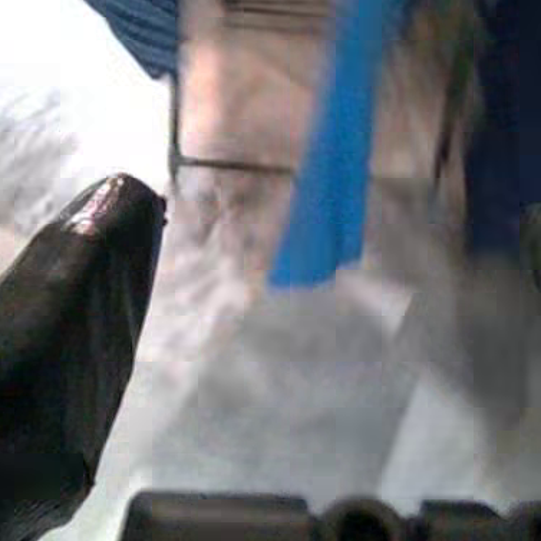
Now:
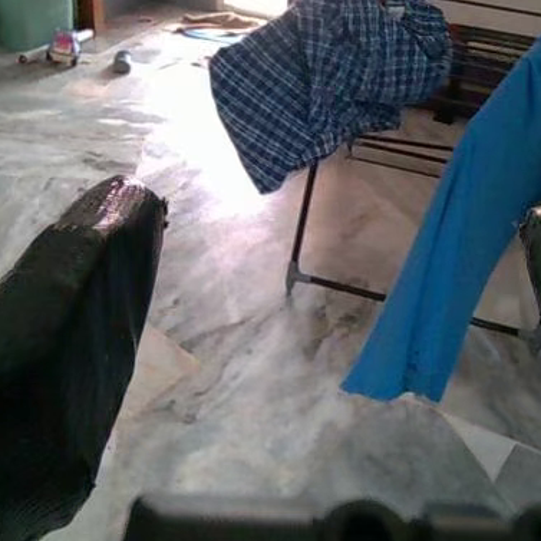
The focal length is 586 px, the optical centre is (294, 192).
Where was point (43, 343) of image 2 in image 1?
on the gripper
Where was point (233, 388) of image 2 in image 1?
hidden
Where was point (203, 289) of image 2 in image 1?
hidden
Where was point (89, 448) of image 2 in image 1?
on the gripper
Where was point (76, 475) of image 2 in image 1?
on the gripper
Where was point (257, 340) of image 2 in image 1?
hidden
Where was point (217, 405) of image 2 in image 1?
hidden
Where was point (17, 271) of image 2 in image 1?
on the gripper
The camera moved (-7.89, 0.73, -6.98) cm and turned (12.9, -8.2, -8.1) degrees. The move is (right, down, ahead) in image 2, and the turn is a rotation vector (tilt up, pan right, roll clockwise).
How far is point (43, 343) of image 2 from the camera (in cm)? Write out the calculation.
Same point in image 1: it moves with the camera, so can't triangulate
Depth by eye ≈ 6.1 cm
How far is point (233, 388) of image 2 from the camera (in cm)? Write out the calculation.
Same point in image 1: hidden, so can't triangulate
Depth by eye ≈ 106.6 cm
